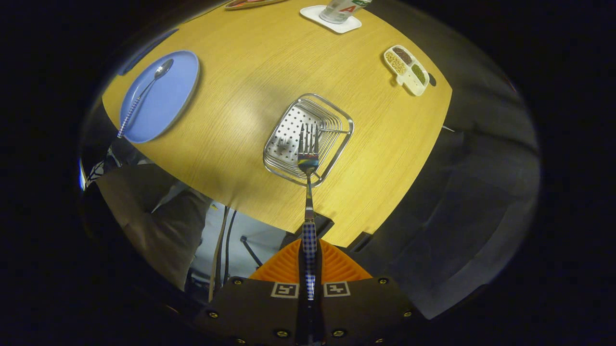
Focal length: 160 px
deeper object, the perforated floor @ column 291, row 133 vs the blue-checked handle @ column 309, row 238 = the perforated floor
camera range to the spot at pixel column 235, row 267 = 1.222 m
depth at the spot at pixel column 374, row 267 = 0.407 m
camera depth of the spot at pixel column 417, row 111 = 0.301 m
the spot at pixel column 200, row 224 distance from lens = 0.487 m
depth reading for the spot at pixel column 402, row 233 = 0.383 m
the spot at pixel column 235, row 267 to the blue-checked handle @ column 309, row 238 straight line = 1.654 m
